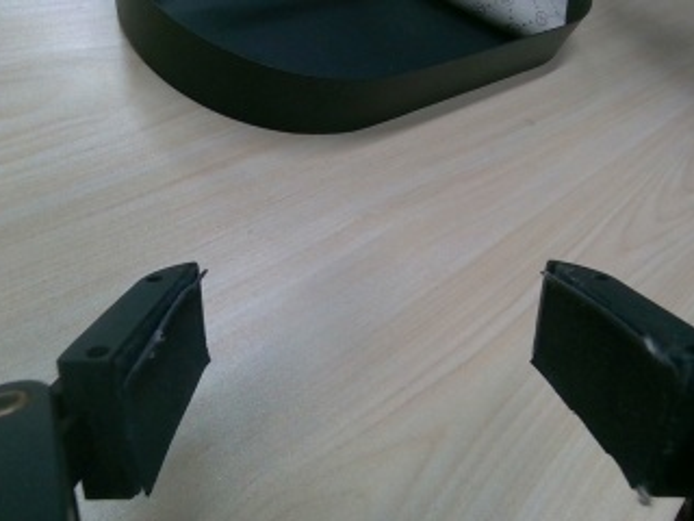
1. Out of point (306,174) and point (142,413), which one is the farther away? Return JSON.
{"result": "point (306,174)"}
2. depth of point (24,90)
Measure in inches. Return JSON.
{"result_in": 6.5}
3. How far off is point (430,85) from whoever took this picture? Measure in inches. Return JSON.
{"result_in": 8.6}
